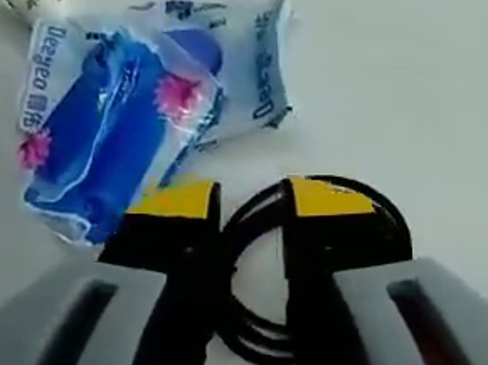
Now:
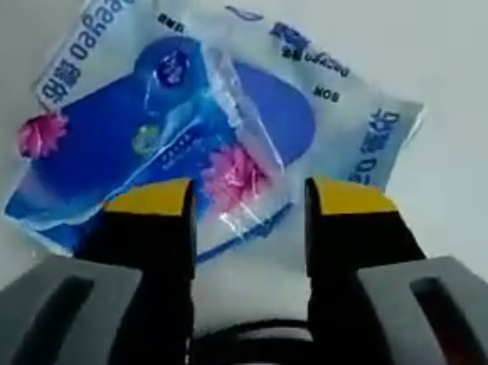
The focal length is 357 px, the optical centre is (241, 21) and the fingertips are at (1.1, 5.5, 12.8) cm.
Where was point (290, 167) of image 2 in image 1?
[217, 75]
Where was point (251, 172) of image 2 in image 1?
[186, 87]
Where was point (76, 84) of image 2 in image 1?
[47, 107]
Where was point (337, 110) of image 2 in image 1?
[229, 29]
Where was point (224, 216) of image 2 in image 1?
[178, 126]
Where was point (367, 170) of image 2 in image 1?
[266, 66]
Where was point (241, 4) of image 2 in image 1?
[137, 2]
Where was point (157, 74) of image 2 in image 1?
[99, 64]
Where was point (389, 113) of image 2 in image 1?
[265, 13]
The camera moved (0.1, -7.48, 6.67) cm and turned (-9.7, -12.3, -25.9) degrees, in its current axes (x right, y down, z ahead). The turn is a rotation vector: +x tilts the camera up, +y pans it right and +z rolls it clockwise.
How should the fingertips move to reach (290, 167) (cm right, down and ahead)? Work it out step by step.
In image 1: (217, 75)
Lens distortion: large, but it mostly cancels out here
With the camera's turn undone = (217, 75) rotated by (9.7, 12.3, 25.9) degrees = (284, 17)
Shift in y = 17 - 167 = -150 px
Pixels from centre = 17 - 21 = -4 px
Depth = (focal length · move down - pixels from centre · move ahead) / shift = (357 · (-7.48) - (-4) · 6.67) / (-150) = (-2670.36 - (-26.68)) / (-150) = -2643.68 / (-150) = 17.6 cm
Right of the camera ≈ 2.6 cm
Down from the camera ≈ 7.7 cm
From the fingertips = (right, down, depth) - fingertips = (2.6, 7.7, 17.6) - (1.1, 5.5, 12.8) = (1.5, 2.2, 4.8) cm
Is that point where the fingertips would close? no
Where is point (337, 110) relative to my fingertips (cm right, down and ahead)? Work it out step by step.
In image 1: (229, 29)
Lens distortion: small
With the camera's turn undone = (229, 29) rotated by (9.7, 12.3, 25.9) degrees = (316, -19)
Shift in y = -19 - 110 = -129 px
Pixels from centre = -19 - 21 = -40 px
Depth = (focal length · move down - pixels from centre · move ahead) / shift = (357 · (-7.48) - (-40) · 6.67) / (-129) = (-2670.36 - (-266.8)) / (-129) = -2403.56 / (-129) = 18.6 cm
Right of the camera ≈ 5.3 cm
Down from the camera ≈ 4.9 cm
From the fingertips = (right, down, depth) - fingertips = (5.3, 4.9, 18.6) - (1.1, 5.5, 12.8) = (4.2, -0.6, 5.8) cm
Is that point where the fingertips would close? no
